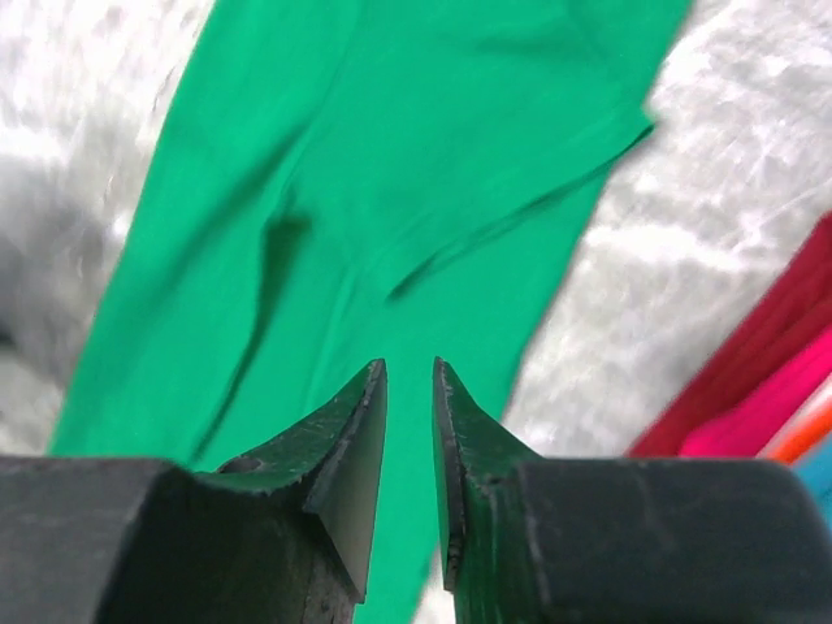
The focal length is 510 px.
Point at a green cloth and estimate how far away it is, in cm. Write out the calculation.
Position in the image: (377, 176)
Edge pixels: (162, 134), (539, 319)
Size in pixels = √((539 - 162)² + (319 - 134)²) = 420 px
Physical size ≈ 24.1 cm
Distance from the camera = focal length · physical size / size in pixels = 510 · 24.1 / 420 = 29.3 cm
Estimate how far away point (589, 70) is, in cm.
25.2
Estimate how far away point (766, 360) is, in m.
0.24
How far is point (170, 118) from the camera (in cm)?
29.3
